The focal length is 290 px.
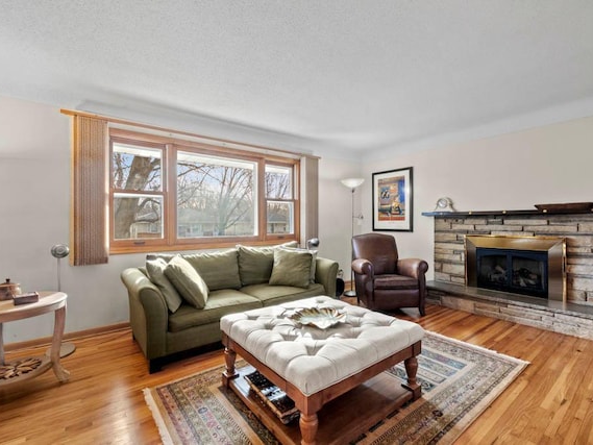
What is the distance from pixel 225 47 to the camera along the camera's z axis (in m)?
2.06

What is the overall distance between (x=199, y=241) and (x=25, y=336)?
179cm

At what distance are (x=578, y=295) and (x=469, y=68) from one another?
105 inches

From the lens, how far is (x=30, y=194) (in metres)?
2.73

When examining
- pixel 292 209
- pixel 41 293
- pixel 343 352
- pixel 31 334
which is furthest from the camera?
pixel 292 209

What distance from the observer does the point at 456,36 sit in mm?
1937

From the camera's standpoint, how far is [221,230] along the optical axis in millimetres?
3937

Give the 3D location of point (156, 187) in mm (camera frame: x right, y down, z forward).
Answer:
(-1633, -414, 3442)

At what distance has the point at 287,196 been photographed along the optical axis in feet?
15.3

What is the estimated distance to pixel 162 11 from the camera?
5.64ft

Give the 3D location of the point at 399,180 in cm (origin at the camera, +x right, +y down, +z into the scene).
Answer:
(170, -68, 473)

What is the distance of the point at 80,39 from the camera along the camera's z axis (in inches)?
77.2

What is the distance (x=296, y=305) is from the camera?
231 cm

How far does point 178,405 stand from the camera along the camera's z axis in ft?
6.01

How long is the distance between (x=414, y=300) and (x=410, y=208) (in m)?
1.67

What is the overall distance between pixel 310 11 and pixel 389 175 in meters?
3.55

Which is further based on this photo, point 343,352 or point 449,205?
point 449,205

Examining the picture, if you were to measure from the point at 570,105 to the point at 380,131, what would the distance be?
2015 millimetres

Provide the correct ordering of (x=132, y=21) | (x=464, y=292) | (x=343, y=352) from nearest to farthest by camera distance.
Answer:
(x=343, y=352) → (x=132, y=21) → (x=464, y=292)

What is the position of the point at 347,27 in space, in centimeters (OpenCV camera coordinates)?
(33, -124, 185)

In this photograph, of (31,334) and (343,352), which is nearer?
(343,352)

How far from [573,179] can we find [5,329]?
5.77m
